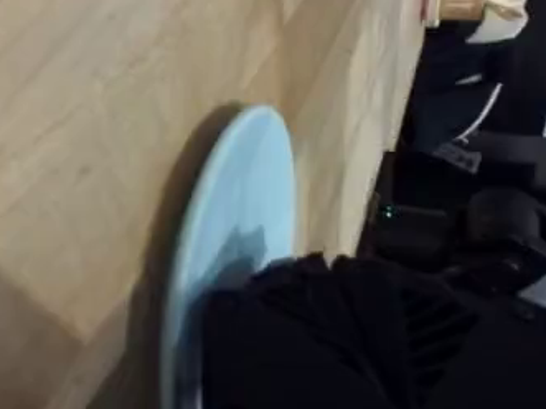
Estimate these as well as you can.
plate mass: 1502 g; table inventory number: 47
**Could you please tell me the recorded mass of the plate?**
The plate's recorded mass is 1502 g.

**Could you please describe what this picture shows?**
A close, sideways view shows a pale blue, plate-like object on a light wooden surface, with a dark gripper at the bottom and dark equipment on the right.

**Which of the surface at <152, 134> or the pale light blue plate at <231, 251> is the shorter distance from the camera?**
the surface at <152, 134>

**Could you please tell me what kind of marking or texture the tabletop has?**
It has a light wood-grain look with subtle streaks and planks.

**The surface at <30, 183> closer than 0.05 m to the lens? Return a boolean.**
false

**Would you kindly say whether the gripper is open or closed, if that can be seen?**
It can't be clearly seen

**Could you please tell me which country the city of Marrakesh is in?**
Morocco

